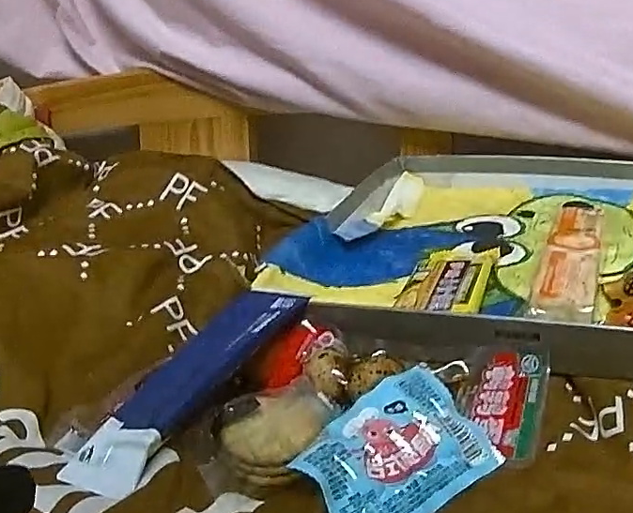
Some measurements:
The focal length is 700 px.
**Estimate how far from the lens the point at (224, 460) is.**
The point at (224, 460) sits about 30.8 cm away.

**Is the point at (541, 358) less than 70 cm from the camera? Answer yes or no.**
yes

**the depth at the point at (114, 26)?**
Somewhere near 68.6 cm.

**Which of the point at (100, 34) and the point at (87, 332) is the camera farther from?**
It's the point at (100, 34).

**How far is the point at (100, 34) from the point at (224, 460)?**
55.5 cm

